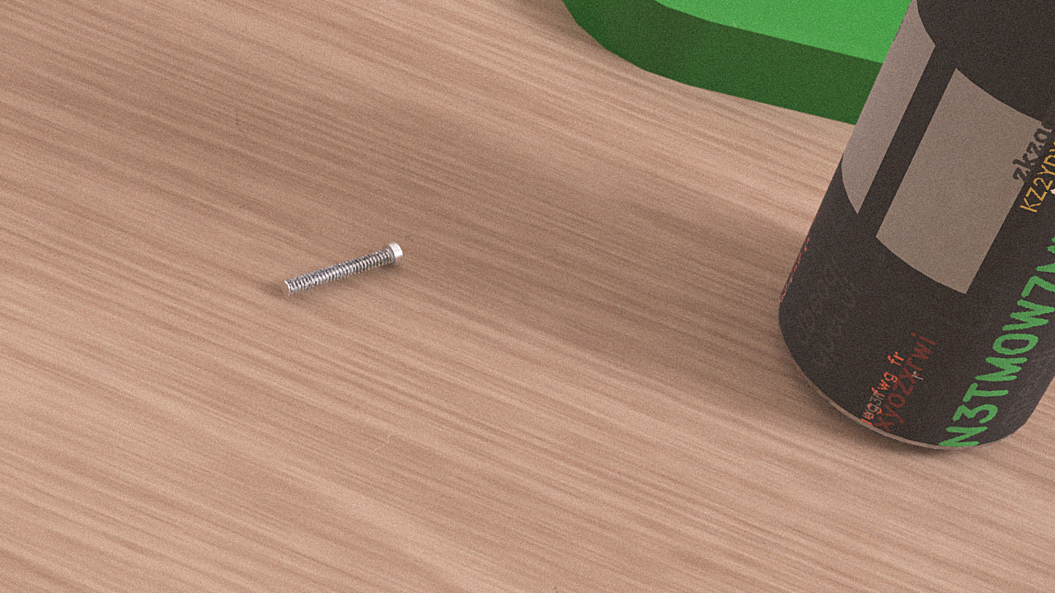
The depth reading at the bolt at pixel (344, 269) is 37 cm.
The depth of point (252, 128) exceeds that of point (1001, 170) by 7 cm.
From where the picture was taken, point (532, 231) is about 40 cm away.
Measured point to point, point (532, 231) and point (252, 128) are 6 cm apart.
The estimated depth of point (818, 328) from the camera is 37 cm.
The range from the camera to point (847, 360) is 37 cm.
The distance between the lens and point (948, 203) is 34 cm.
